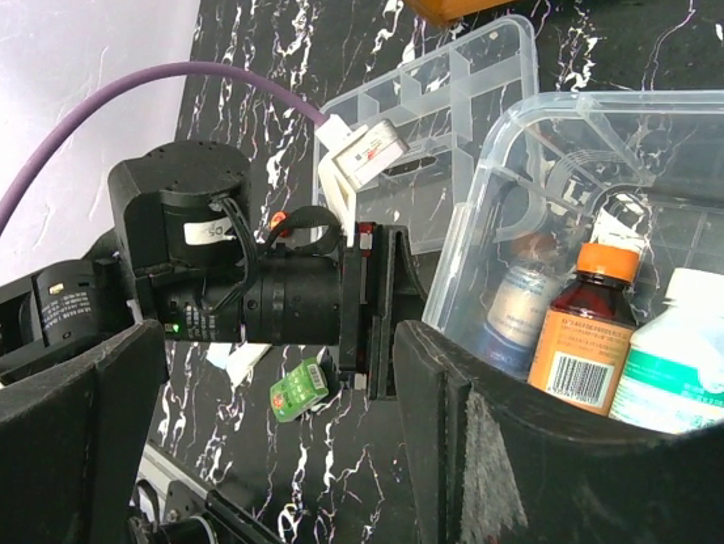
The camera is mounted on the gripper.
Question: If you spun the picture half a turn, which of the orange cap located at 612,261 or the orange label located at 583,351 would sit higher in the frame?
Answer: the orange label

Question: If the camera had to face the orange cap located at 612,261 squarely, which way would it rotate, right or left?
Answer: right

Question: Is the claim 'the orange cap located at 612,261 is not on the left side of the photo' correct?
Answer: yes

